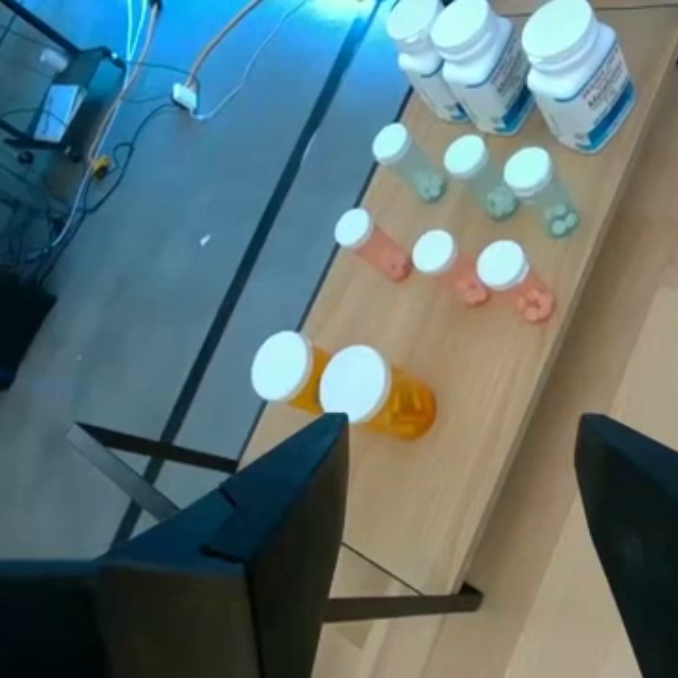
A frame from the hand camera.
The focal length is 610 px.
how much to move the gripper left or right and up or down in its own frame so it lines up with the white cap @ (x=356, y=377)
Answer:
0.039 m left / 0.078 m down
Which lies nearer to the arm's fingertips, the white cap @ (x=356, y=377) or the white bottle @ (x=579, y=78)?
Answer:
white cap
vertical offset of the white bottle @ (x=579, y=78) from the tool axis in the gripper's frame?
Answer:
0.080 m up
